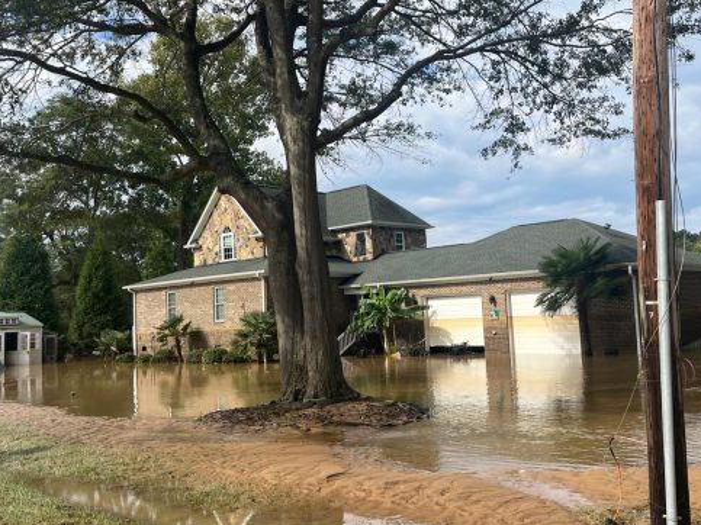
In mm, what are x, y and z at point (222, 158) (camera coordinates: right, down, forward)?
(-2518, -2043, 15271)

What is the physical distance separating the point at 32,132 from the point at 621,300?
17.9 metres

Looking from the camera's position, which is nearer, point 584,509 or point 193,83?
point 584,509

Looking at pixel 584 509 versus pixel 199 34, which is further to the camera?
pixel 199 34

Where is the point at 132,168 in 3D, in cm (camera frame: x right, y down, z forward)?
(-1247, -536, 4435)

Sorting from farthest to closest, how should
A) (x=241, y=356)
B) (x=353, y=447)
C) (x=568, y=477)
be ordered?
(x=241, y=356)
(x=353, y=447)
(x=568, y=477)

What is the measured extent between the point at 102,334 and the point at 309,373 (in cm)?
2590

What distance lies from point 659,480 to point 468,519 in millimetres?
1821

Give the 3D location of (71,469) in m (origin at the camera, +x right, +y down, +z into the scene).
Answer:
(-3.38, 2.51, 9.41)

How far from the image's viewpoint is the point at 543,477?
802 centimetres

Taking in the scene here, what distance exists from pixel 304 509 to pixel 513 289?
65.3 ft

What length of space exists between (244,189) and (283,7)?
3484 mm

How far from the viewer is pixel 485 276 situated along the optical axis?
2672 centimetres

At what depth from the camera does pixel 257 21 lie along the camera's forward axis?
1600cm

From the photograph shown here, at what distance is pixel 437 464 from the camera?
908cm

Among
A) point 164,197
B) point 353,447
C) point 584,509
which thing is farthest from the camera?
point 164,197

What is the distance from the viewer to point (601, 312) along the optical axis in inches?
963

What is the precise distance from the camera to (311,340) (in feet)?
47.1

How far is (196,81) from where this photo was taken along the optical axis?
15.6m

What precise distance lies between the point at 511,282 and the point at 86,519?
69.1ft

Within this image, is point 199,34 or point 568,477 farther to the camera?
point 199,34

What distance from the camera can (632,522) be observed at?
20.5ft

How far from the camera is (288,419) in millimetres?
13011
